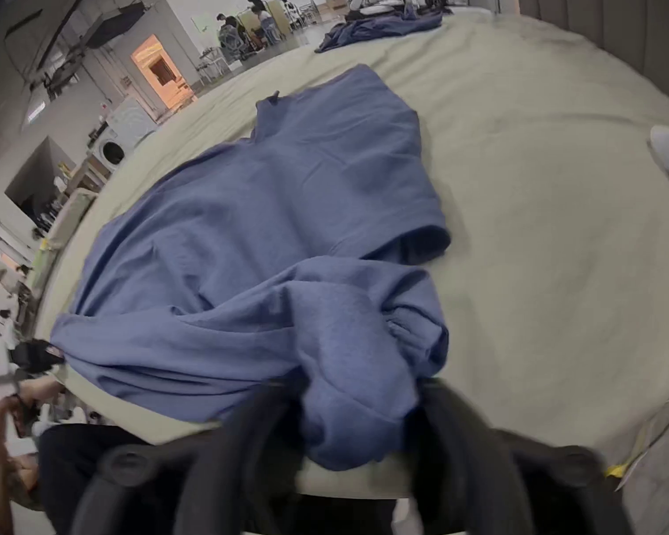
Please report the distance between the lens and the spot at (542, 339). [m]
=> about 0.093 metres
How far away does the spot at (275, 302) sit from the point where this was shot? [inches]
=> about 4.5 inches
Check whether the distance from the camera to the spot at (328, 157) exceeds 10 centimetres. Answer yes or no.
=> yes
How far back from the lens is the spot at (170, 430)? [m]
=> about 0.128 metres
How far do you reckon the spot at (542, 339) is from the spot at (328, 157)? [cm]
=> about 18.6 centimetres
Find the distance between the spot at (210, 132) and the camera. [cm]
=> about 40.5 centimetres
